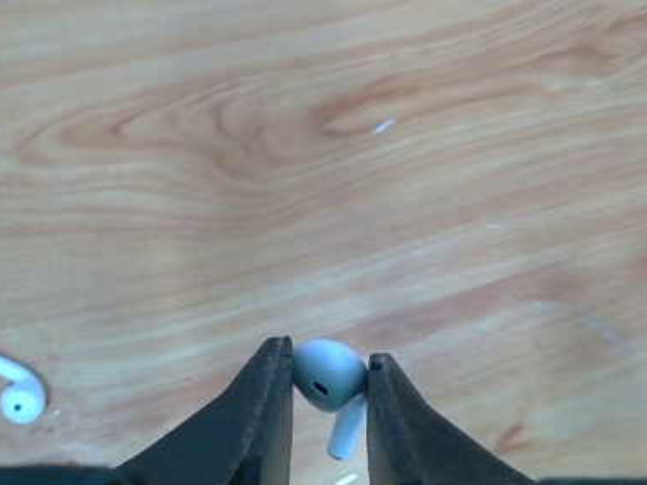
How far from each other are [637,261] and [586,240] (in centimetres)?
2.9

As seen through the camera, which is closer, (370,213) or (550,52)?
(370,213)

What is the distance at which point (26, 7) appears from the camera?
26.9cm

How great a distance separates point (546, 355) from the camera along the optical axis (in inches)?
11.80

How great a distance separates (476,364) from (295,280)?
0.089m

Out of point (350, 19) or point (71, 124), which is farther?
point (350, 19)

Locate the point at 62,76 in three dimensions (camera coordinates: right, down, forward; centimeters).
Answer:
(-10.3, -6.5, 26.9)

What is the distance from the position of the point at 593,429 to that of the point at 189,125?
224 millimetres

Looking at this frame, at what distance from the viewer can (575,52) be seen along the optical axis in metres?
0.320

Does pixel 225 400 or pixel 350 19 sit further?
pixel 350 19

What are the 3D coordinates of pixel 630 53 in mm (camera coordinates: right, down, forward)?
(149, -91, 327)

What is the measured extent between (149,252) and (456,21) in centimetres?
17.1

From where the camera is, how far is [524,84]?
312 millimetres

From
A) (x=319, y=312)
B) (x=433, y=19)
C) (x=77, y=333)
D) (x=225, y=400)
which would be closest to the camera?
(x=225, y=400)

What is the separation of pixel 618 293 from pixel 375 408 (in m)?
0.238

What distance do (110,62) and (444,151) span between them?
0.145 m

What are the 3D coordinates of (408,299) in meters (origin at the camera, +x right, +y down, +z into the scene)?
(0.037, 0.025, 0.289)

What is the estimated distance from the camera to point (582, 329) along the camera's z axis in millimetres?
305

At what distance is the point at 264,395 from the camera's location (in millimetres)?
110

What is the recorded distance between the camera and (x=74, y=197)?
26.4 cm

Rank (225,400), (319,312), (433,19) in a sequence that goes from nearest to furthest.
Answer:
1. (225,400)
2. (319,312)
3. (433,19)

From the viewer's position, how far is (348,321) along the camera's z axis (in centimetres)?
28.2

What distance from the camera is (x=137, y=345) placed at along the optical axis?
263mm
